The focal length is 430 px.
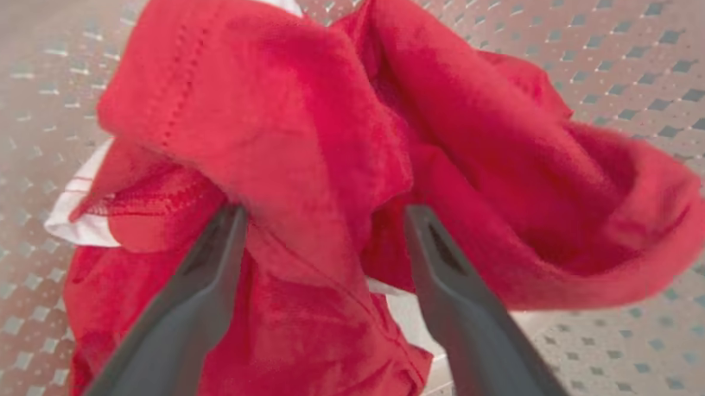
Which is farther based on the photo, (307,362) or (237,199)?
(307,362)

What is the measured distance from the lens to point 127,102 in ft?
0.316

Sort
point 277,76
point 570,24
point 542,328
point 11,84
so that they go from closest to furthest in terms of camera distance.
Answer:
point 277,76 < point 11,84 < point 570,24 < point 542,328

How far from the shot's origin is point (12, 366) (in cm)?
13.6

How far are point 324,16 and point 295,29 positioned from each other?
89 mm

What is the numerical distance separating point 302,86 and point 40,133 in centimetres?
11.0

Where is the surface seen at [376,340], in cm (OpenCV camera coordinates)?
(0.8, 5.0, 15.0)

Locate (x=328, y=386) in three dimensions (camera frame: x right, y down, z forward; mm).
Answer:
(-8, 65, 147)

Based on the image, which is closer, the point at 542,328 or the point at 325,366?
the point at 325,366

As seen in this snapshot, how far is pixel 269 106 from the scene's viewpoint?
0.330 feet

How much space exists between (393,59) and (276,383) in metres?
0.123

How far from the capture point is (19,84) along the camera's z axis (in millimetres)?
128

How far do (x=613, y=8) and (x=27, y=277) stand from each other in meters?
0.255

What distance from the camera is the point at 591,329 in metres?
0.226

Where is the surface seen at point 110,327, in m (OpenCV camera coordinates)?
(-0.087, 0.047, 0.149)

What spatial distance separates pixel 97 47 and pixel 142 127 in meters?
0.065

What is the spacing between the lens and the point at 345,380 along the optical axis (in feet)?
0.490

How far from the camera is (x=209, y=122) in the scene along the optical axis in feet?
0.319

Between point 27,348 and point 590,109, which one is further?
point 590,109

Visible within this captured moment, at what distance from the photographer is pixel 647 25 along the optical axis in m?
0.168

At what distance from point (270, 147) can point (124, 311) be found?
92mm

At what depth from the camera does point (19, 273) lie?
0.148 meters

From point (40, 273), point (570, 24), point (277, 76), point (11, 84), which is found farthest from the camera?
point (570, 24)
